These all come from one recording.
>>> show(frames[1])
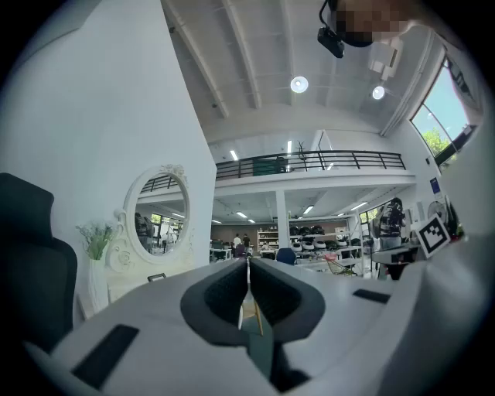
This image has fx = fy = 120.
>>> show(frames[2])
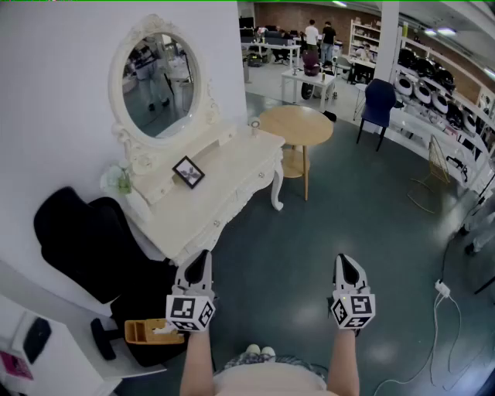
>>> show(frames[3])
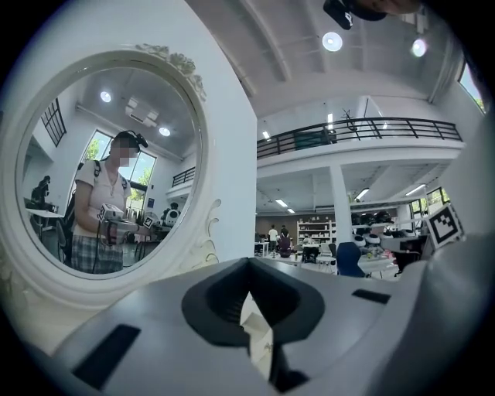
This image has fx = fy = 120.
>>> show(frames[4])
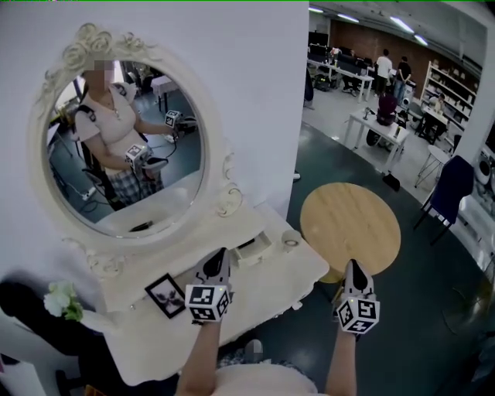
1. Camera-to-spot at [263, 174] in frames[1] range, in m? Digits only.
3.6
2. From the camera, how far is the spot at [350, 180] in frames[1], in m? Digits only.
2.8
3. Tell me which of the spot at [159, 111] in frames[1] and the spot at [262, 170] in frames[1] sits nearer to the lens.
spot at [159, 111] in frames[1]
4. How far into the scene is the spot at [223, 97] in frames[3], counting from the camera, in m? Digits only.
0.5
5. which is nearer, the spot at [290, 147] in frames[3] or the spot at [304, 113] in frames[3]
spot at [290, 147] in frames[3]
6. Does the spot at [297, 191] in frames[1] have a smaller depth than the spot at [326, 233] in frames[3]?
yes
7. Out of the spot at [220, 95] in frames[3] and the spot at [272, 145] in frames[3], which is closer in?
spot at [220, 95] in frames[3]
